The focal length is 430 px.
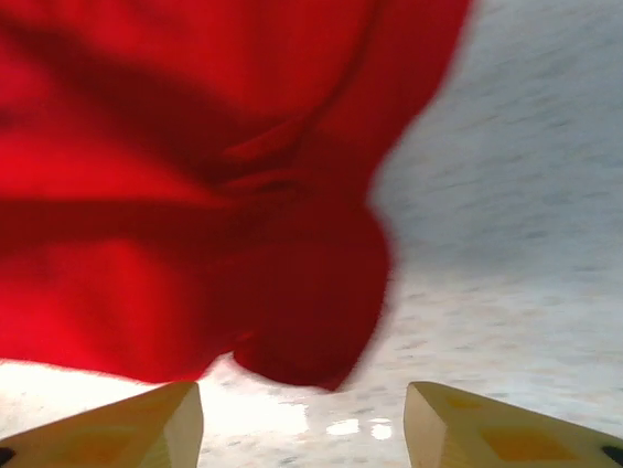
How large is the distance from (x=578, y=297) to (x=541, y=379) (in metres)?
0.032

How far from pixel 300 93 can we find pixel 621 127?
4.15 inches

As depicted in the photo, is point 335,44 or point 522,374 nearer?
point 335,44

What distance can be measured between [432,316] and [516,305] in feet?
0.096

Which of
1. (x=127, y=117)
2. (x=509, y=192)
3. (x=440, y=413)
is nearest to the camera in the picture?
(x=440, y=413)

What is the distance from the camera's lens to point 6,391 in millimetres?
151

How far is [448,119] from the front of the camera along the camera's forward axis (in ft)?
0.467

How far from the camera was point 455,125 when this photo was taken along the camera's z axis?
143 mm

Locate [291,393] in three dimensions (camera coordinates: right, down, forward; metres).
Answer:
(-0.007, 0.057, 0.153)

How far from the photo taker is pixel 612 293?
0.496ft

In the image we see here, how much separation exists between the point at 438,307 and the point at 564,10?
0.337ft

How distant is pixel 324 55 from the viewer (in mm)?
134

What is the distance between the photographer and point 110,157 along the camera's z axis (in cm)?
11.7

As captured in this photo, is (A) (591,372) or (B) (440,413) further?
(A) (591,372)

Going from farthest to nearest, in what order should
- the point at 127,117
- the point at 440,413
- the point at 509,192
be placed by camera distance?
the point at 509,192
the point at 127,117
the point at 440,413

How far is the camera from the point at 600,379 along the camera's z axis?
6.11 inches

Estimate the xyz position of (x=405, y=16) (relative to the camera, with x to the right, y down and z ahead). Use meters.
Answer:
(0.029, -0.067, 0.135)

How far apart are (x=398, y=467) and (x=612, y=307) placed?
0.095 m

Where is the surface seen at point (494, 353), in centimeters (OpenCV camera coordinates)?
(6.5, 4.2, 15.3)

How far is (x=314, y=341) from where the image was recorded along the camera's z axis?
0.138 metres

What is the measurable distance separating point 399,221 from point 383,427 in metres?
0.075

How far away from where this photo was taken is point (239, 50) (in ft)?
0.438
